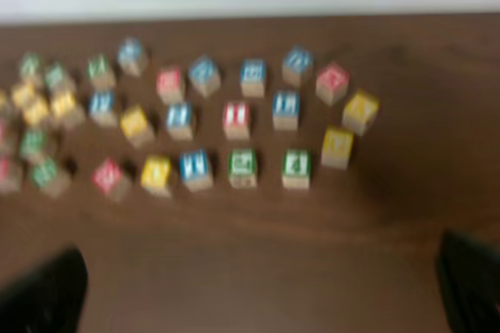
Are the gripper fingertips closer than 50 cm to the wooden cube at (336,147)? yes
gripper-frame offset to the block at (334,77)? 10.3 cm to the right / 4.1 cm down / 36.0 cm forward
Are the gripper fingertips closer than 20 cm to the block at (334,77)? no
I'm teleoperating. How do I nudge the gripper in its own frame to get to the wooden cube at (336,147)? 9.4 cm to the right / 10.0 cm down / 28.1 cm forward
